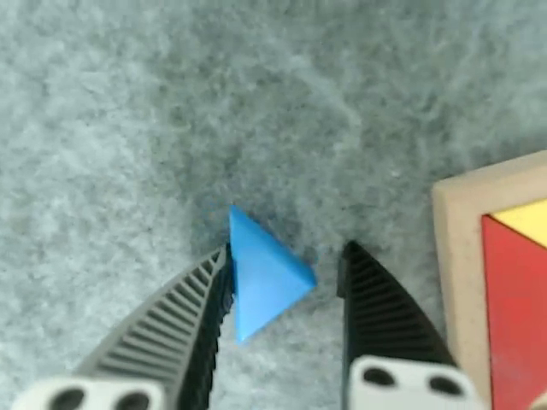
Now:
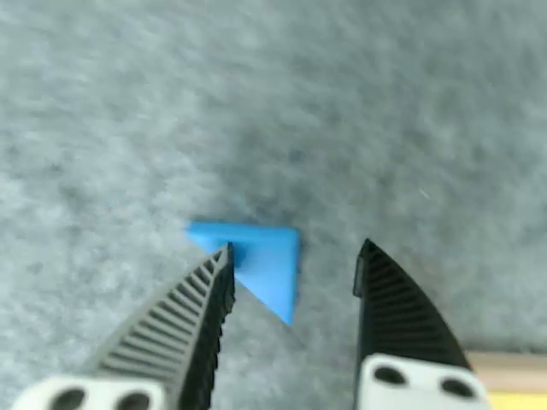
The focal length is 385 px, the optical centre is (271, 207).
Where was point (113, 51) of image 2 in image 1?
out of view
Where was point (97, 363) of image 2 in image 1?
on the gripper
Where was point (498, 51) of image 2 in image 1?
out of view
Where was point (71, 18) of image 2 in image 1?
out of view
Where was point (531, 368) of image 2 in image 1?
out of view
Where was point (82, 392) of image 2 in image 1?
on the gripper
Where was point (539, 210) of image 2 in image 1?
out of view
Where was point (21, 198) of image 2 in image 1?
out of view
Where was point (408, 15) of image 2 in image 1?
out of view
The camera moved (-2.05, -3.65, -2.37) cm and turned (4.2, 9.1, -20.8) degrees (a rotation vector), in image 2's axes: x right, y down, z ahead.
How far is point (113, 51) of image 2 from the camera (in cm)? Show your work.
Same point in image 1: out of view, so can't triangulate
Depth by eye ≈ 10.4 cm
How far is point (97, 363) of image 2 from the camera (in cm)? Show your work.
Same point in image 1: it moves with the camera, so can't triangulate
Depth by eye ≈ 8.0 cm
